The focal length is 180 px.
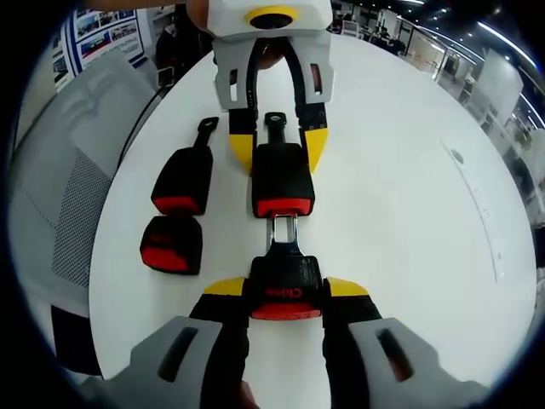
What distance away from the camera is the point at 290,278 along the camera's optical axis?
0.12 metres

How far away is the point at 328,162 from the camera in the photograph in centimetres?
20.3

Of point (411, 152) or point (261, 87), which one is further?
point (261, 87)

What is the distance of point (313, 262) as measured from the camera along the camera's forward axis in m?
0.13

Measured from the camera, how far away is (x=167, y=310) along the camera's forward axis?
0.377 ft

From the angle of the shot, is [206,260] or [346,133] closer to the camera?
[206,260]

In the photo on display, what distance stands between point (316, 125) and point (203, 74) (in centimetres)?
42.2

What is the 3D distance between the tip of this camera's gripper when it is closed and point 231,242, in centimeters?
5.9

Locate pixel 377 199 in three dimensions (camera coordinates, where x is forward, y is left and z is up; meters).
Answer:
(0.180, -0.111, 0.006)

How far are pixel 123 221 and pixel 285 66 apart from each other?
1.526 feet

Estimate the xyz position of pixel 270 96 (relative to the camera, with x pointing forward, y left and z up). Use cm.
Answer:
(26.7, 1.2, 18.3)

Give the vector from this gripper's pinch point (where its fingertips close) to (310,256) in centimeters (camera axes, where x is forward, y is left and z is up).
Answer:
(0.4, -2.0, 2.3)

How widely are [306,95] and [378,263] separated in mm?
160

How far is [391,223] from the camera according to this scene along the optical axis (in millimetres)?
164

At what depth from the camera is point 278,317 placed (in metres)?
0.10

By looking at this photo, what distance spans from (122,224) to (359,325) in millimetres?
238

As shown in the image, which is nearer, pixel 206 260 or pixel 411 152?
pixel 206 260

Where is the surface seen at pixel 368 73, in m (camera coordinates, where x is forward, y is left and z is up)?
(0.356, -0.251, 0.364)

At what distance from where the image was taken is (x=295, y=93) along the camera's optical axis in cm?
13.2

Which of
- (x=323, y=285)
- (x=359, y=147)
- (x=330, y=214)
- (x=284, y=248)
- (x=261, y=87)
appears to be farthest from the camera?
(x=261, y=87)

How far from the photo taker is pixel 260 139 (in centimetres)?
20.8

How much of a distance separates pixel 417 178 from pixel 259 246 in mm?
233

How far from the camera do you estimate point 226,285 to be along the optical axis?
9.4 centimetres

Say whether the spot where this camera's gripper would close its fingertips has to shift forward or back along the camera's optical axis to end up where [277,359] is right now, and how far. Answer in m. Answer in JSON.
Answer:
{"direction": "back", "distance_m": 0.024}

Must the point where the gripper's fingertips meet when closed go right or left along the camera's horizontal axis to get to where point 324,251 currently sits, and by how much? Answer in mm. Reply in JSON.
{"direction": "right", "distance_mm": 37}

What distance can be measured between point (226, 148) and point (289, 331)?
0.20m

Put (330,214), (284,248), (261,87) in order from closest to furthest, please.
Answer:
1. (284,248)
2. (330,214)
3. (261,87)
